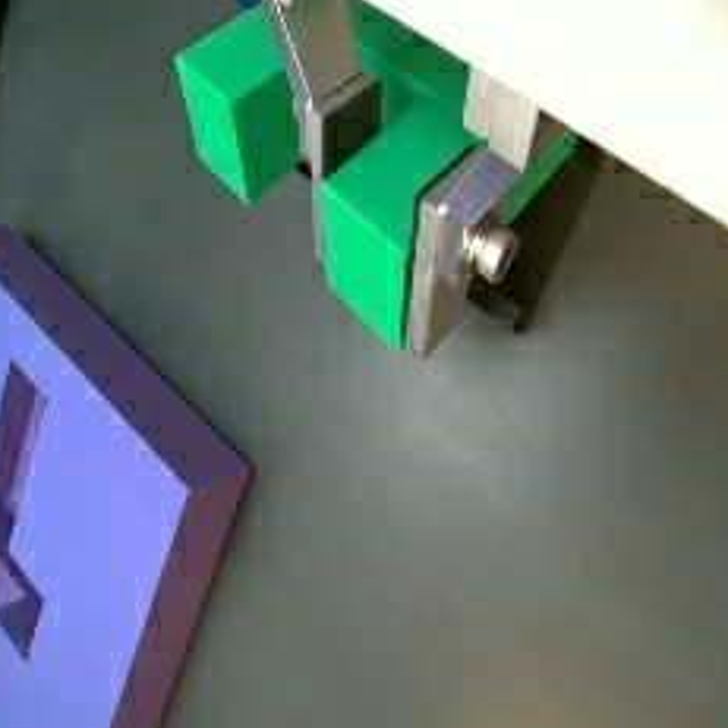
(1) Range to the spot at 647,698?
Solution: 7.9 in
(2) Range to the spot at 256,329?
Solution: 10.7 in
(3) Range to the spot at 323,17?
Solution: 5.0 in
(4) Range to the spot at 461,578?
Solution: 9.1 in
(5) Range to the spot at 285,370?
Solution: 10.4 in
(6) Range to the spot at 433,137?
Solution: 5.8 in
